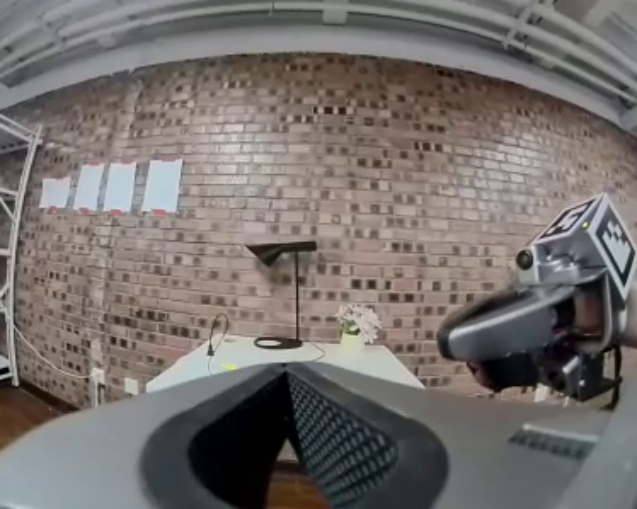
measured depth of the point at (113, 380) = 110 cm
lamp position in the image = (273, 252)
